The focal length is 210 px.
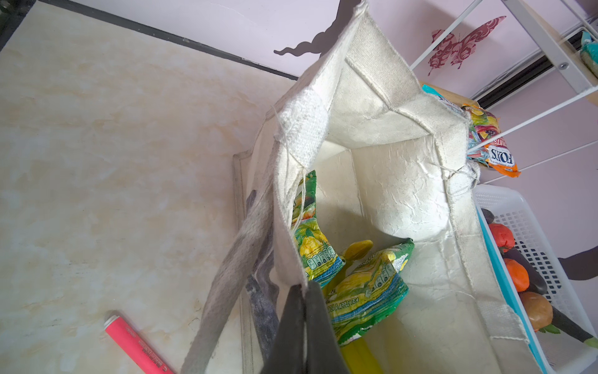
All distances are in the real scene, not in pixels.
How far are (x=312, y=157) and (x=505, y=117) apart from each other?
90.0 centimetres

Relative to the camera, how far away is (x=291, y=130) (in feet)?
0.36

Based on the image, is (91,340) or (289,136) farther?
(91,340)

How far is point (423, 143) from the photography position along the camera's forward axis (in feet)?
0.77

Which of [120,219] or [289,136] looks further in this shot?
[120,219]

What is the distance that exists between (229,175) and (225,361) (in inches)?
9.87

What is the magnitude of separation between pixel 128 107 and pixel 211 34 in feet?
0.80

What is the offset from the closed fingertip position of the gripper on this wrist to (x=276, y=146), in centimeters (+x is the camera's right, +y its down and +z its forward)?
(-1.2, -6.7, 1.4)

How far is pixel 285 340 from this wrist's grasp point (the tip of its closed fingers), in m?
0.03

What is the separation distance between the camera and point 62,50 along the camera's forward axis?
337 mm

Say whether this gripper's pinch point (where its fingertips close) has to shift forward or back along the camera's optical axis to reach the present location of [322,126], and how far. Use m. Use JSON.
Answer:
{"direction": "forward", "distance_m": 0.032}

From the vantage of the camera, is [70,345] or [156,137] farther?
[156,137]

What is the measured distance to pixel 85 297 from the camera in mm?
241

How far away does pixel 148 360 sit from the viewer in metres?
0.24

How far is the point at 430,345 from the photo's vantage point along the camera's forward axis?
0.24 metres

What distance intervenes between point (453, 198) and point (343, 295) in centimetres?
16.8

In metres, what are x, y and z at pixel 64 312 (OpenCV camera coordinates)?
(-0.261, 0.138, 0.231)

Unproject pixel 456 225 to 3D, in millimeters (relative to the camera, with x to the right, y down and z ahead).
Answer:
(193, 55, 261)

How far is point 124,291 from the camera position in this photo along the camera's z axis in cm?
25.7

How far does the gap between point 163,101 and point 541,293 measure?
92.1cm

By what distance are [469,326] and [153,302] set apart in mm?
372

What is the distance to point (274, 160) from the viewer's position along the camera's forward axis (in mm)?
107

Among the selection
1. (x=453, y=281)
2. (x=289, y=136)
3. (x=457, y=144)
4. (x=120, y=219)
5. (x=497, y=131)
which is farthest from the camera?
(x=497, y=131)

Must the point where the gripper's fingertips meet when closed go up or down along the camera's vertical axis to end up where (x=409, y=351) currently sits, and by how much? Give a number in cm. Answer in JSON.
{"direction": "down", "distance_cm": 14.0}

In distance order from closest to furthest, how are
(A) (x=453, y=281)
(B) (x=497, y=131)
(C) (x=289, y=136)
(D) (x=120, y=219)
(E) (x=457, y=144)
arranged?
(C) (x=289, y=136) < (E) (x=457, y=144) < (A) (x=453, y=281) < (D) (x=120, y=219) < (B) (x=497, y=131)

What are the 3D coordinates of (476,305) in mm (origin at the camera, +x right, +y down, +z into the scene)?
(194, 131, 231)

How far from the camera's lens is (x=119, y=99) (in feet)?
1.13
